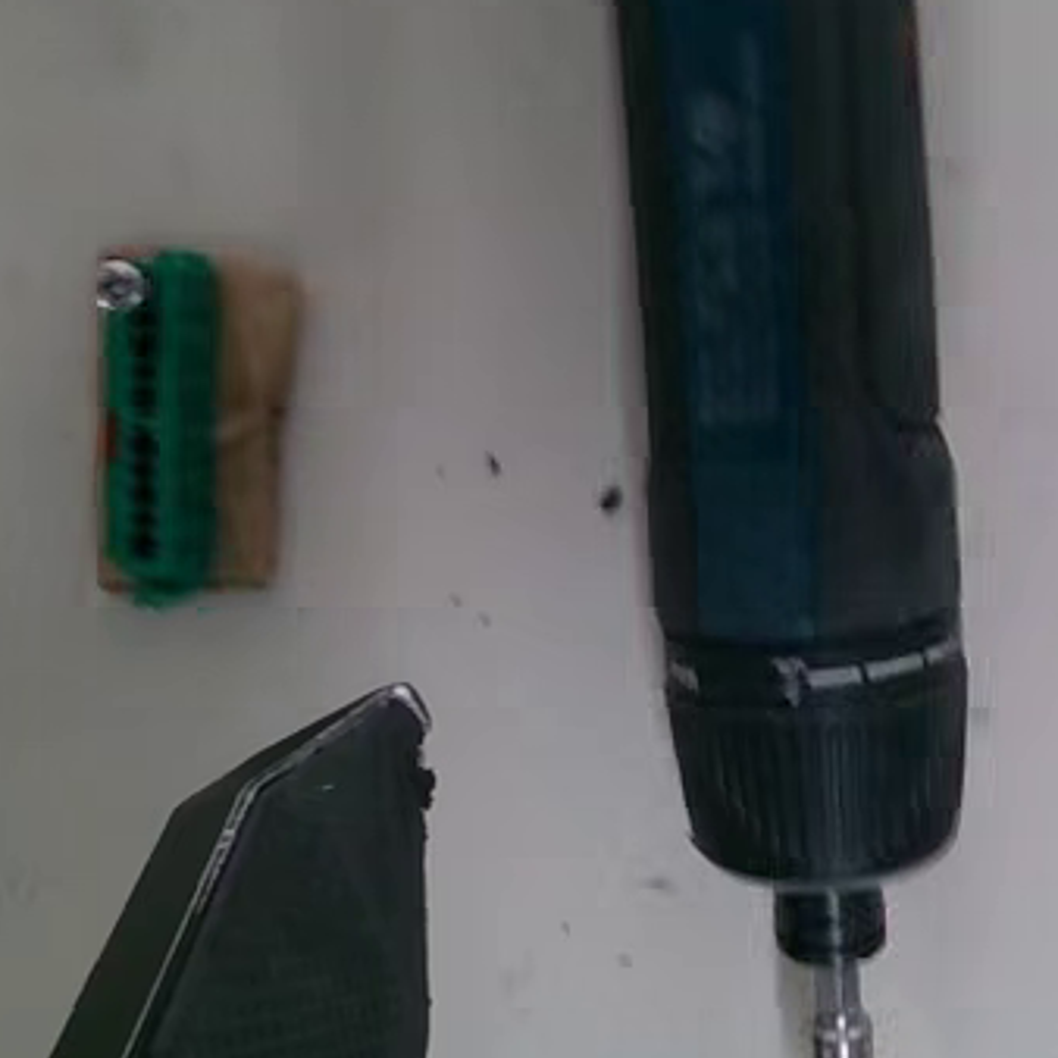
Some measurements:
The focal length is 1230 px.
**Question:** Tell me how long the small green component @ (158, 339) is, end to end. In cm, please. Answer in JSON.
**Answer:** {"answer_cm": 4.7}

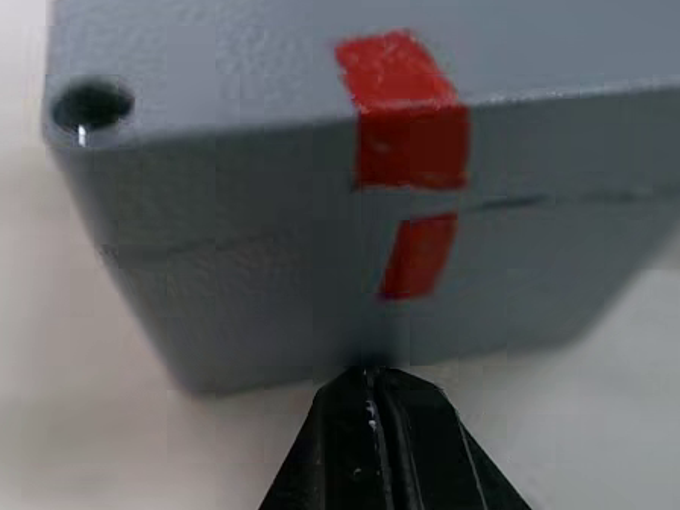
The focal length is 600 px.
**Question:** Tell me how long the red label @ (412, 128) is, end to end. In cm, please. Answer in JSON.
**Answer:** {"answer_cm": 1.6}

